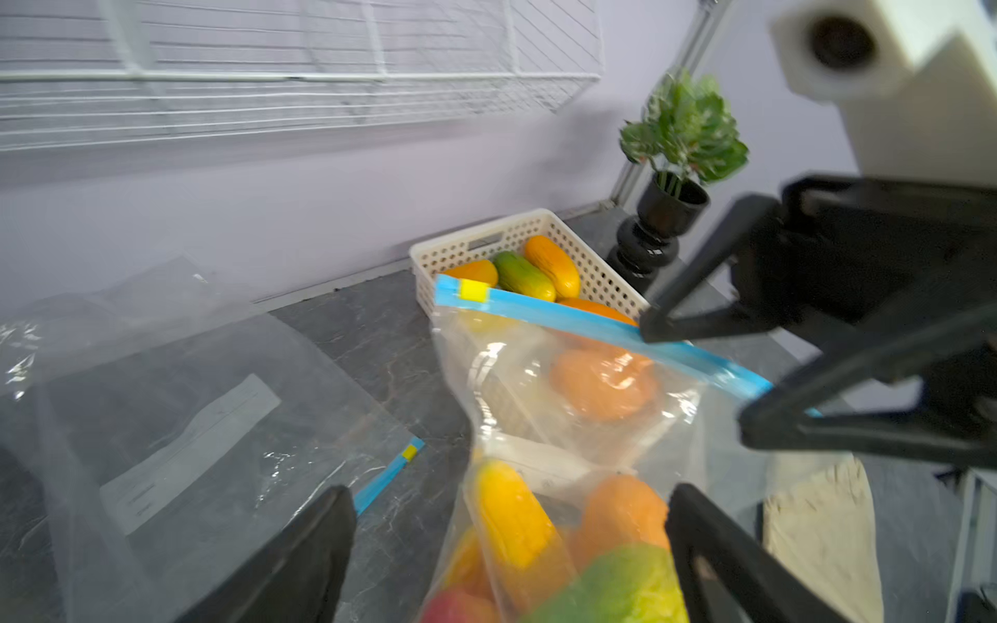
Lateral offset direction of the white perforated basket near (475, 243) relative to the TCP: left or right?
Left
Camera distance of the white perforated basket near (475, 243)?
20.4 inches
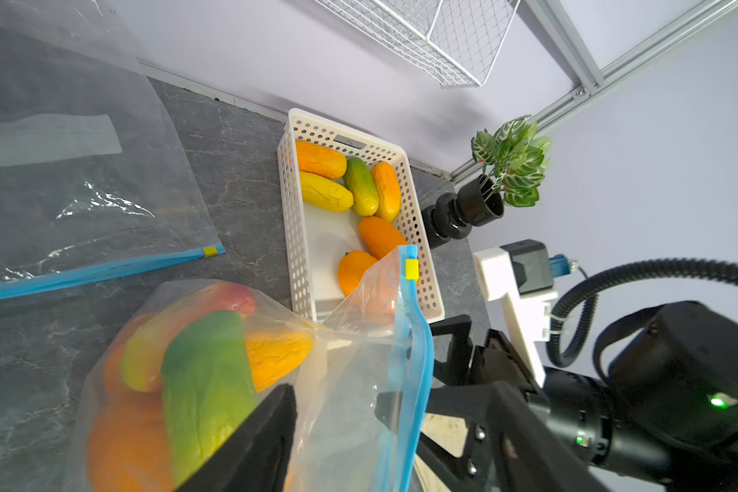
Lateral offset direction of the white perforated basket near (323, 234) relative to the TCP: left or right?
Left
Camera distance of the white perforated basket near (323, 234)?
19.0 inches
